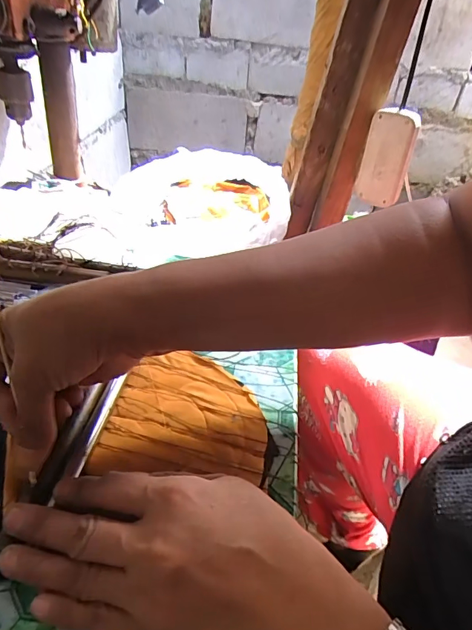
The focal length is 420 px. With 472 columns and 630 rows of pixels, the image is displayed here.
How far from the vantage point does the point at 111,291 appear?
0.230 meters

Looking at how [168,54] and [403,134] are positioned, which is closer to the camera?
[403,134]

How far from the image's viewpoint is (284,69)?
133.0 cm

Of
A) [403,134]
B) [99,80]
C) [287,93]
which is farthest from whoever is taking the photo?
[287,93]

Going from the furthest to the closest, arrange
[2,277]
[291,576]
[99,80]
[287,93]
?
[287,93] → [99,80] → [2,277] → [291,576]

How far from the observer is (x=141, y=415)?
302 mm

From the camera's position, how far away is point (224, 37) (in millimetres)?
1281

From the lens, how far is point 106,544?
0.660ft

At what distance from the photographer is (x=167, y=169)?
0.709 metres

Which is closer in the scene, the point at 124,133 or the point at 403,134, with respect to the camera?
the point at 403,134

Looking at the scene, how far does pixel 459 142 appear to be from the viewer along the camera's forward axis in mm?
1428

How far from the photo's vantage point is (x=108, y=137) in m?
1.199

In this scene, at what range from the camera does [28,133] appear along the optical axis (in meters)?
0.810

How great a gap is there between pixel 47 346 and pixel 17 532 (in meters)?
0.099

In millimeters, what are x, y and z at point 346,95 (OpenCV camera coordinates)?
(155, -308, 592)

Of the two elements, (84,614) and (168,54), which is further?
(168,54)

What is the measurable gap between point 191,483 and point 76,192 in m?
0.562

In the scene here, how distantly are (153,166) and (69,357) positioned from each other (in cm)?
55.0

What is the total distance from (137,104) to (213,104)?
24.2 cm

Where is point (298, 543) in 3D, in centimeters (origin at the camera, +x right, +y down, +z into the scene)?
(2.9, 10.8, 20.0)

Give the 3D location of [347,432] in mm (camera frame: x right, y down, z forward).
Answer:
(124, 130, 469)

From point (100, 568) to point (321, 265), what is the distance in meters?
0.194

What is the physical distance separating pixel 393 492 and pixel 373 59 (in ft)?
1.651
